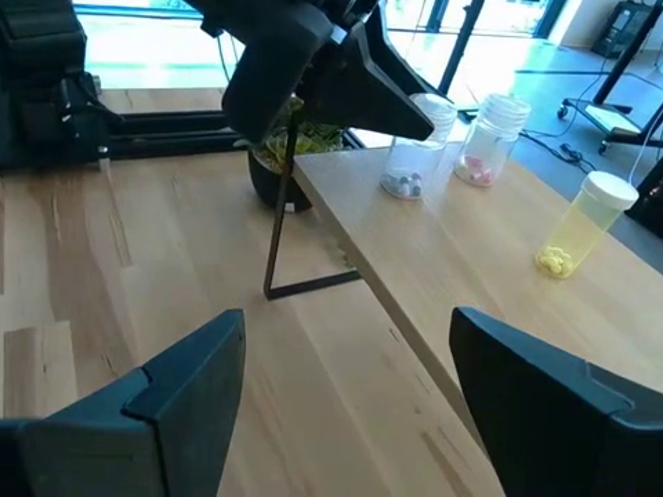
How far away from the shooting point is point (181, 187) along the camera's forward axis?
48.7 cm

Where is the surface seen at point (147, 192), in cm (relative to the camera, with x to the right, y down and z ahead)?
(-19.6, -5.9, 46.7)

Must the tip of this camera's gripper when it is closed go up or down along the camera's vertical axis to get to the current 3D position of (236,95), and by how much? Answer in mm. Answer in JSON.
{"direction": "up", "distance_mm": 92}

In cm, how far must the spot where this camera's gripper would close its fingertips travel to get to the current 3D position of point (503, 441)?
4.0

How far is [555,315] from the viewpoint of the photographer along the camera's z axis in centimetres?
24.7

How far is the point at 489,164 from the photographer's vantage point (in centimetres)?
32.6

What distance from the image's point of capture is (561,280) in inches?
10.69

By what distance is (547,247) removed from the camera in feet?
0.905

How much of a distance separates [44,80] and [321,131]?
0.277 m

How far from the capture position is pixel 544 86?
3.556m

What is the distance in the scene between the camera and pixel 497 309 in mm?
240

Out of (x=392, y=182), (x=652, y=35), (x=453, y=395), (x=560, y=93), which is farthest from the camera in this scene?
(x=652, y=35)

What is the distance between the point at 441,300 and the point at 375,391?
144 millimetres

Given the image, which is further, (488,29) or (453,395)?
(488,29)

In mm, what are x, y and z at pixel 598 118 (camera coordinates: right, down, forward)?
(1772, -868, 3029)

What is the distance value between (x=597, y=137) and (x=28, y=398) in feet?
11.394

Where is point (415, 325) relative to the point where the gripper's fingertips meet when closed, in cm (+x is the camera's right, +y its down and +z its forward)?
(3.4, 1.9, 11.1)

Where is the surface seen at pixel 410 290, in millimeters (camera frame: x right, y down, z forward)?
(42, 22, 238)

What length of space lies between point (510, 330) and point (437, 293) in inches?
5.88

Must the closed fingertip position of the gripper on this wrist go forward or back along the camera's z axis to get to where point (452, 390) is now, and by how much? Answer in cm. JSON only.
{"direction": "forward", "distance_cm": 9.3}

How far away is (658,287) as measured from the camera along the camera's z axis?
11.29 inches

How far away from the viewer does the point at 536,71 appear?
3.813 meters

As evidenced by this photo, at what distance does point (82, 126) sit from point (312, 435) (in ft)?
1.330

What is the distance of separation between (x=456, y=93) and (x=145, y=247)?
9.983ft

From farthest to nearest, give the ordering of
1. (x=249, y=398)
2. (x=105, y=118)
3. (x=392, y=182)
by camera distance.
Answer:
(x=105, y=118)
(x=249, y=398)
(x=392, y=182)

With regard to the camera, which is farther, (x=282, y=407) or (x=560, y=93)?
(x=560, y=93)
